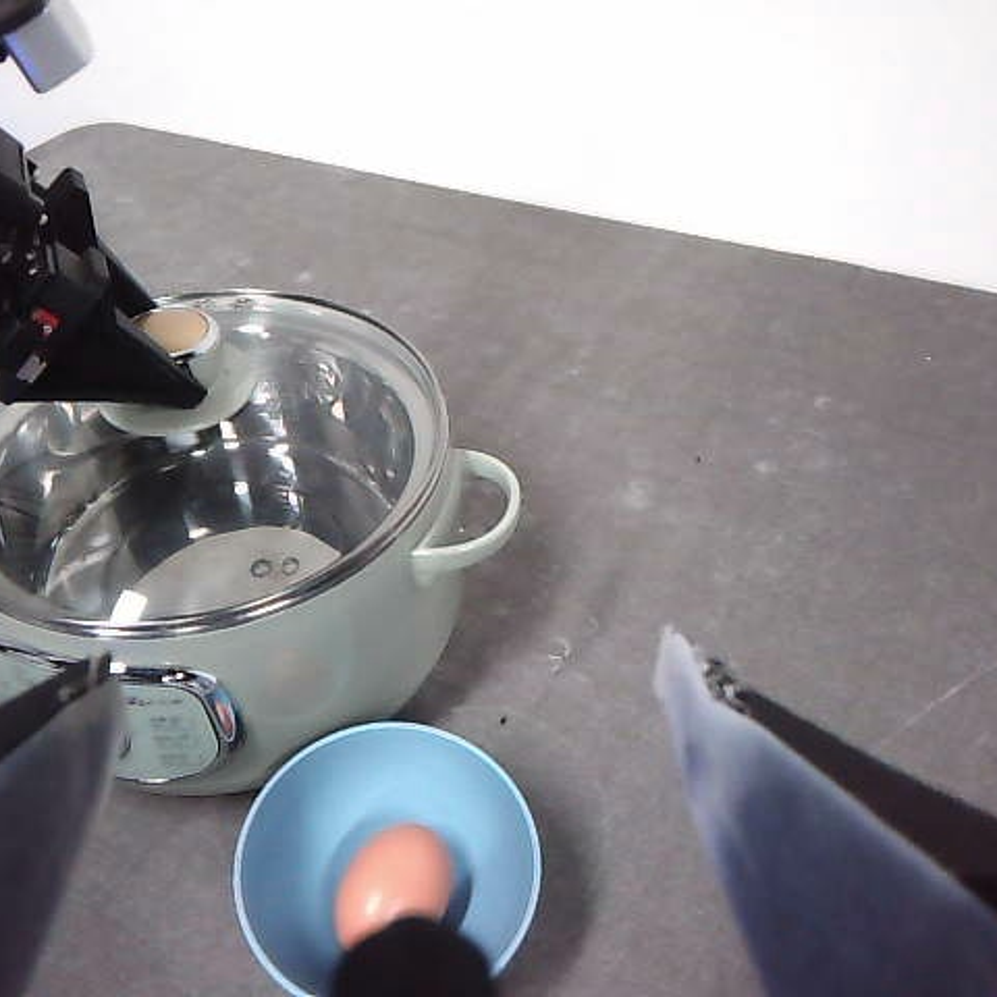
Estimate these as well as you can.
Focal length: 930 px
Q: What width must the gripper clear to close on the egg @ 393,883? A rough figure will do. Say it as you would aloud.
A: thirty-four millimetres
Q: ok so the egg @ 393,883 and the lid @ 198,501, which one is further away from the camera in this shot
A: the lid
Q: In the actual world, the lid @ 198,501 is how far from the egg @ 393,883? A rough figure will do. Say it as you would aloud.
A: two hundred thirty-eight millimetres
Q: How long is the egg @ 393,883 from one end to the other? A rough figure will do. Say it as you would aloud.
A: fifty-one millimetres
Q: how far away is the plate @ 268,833 from the camera in this shot
A rough figure will do. Say it as you would aloud.
A: three hundred eighty-six millimetres
